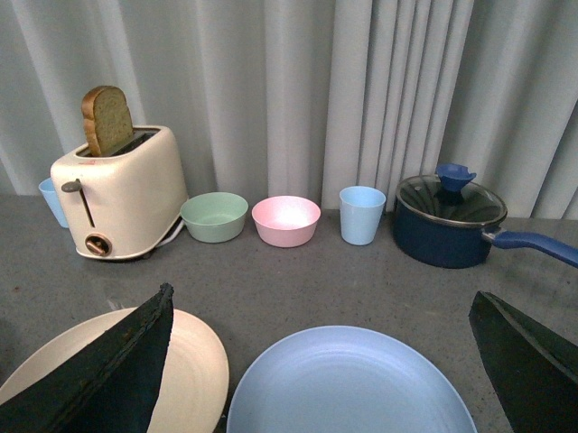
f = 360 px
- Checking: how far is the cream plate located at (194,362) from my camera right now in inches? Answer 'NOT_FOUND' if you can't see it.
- 15.6 inches.
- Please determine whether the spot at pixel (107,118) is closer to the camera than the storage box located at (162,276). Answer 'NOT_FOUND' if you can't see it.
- NOT_FOUND
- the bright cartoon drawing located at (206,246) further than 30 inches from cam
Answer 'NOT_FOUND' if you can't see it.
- NOT_FOUND
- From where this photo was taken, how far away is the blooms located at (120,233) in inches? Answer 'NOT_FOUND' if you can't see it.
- NOT_FOUND
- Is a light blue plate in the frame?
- Yes.
